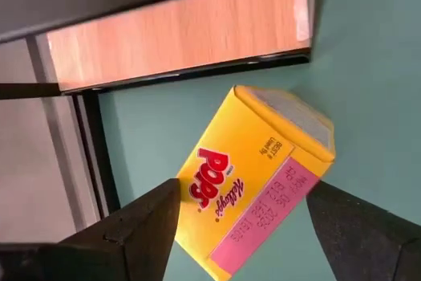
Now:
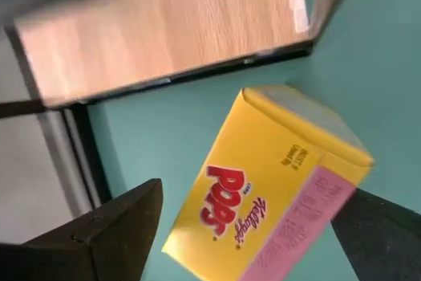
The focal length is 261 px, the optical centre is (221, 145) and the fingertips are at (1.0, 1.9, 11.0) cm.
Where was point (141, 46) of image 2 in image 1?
[155, 42]
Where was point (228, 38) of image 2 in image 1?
[236, 40]
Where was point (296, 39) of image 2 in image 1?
[296, 46]
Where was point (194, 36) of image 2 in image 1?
[204, 36]
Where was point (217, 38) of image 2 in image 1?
[226, 40]
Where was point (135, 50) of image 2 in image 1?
[149, 46]
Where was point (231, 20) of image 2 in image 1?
[239, 25]
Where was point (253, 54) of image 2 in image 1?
[256, 57]
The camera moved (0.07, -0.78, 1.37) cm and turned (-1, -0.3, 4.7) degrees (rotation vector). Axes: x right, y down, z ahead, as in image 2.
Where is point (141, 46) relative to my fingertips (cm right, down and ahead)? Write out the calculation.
In image 1: (155, 42)
Lens distortion: small
With the camera's turn undone = (155, 42) rotated by (1, 0.3, -4.7) degrees = (148, 43)
Parallax in x = 148 − 141 = 7 px, too small to triangulate
Depth ≈ 17.1 cm
Right of the camera = (x − centre x) × depth / focal length = (141 − 221) × 17.1 / 261 = -5.2 cm
Down from the camera = (y − centre y) × depth / focal length = (46 − 145) × 17.1 / 261 = -6.5 cm
From the fingertips = (right, down, depth) − fingertips = (-5.2, -6.5, 17.1) − (1.0, 1.9, 11.0) = (-6.2, -8.4, 6.1) cm
Is that point where the fingertips would close? no
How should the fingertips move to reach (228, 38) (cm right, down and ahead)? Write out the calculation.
In image 1: (236, 40)
Lens distortion: small
With the camera's turn undone = (236, 40) rotated by (1, 0.3, -4.7) degrees = (229, 34)
Parallax in y = 34 − 38 = -4 px, too small to triangulate
Depth ≈ 15.3 cm
Right of the camera = (x − centre x) × depth / focal length = (228 − 221) × 15.3 / 261 = 0.4 cm
Down from the camera = (y − centre y) × depth / focal length = (38 − 145) × 15.3 / 261 = -6.3 cm
From the fingertips = (right, down, depth) − fingertips = (0.4, -6.3, 15.3) − (1.0, 1.9, 11.0) = (-0.6, -8.2, 4.3) cm
Is that point where the fingertips would close? no
